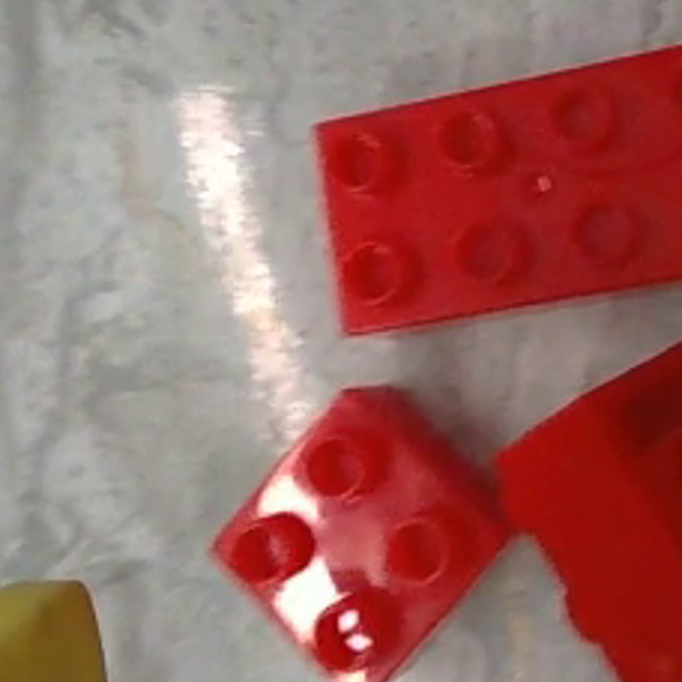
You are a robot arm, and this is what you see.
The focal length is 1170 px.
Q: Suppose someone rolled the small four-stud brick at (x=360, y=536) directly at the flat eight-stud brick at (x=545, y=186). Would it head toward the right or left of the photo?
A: Right.
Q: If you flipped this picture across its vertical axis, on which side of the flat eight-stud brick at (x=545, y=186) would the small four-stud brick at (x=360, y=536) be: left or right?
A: Right.
